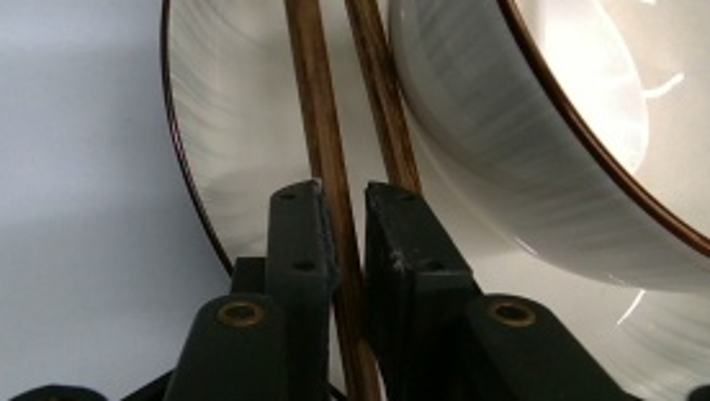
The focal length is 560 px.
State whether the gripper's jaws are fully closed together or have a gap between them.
The gripper's jaws have a gap between them.
Please determine how far apart the bowl @ column 533, row 116 and the chopsticks @ column 315, row 88 are. Use millimeters. Digits only.
41
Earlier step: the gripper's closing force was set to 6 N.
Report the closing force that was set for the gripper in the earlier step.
The gripper's closing force was set to 6 N.
Identify the one closer to the camera: the bowl @ column 533, row 116 or the plate @ column 237, row 116.
bowl
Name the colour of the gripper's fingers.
The gripper's fingers are black.
If you stretched a string from the surface at column 407, row 91 straight to the plate @ column 237, row 116, how long would it be (millimeters)? Digits only.
42
Estimate the camera's range to the chopsticks @ column 315, row 88. Use millimeters. Digits only.
107
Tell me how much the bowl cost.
I can't tell from the photo how much the bowl cost.
